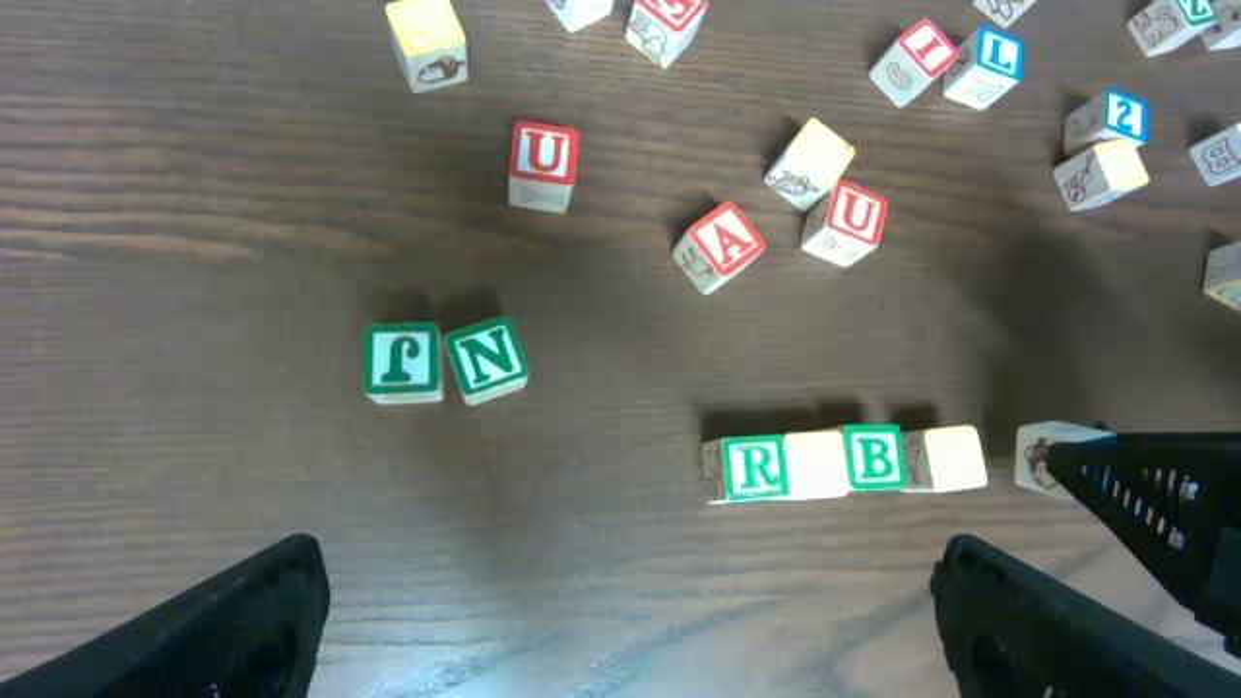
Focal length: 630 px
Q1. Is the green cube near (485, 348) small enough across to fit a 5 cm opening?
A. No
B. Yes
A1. B

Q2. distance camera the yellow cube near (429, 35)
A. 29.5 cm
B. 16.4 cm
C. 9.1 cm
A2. A

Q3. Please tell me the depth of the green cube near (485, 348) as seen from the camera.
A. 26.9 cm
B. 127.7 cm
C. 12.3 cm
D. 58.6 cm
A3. A

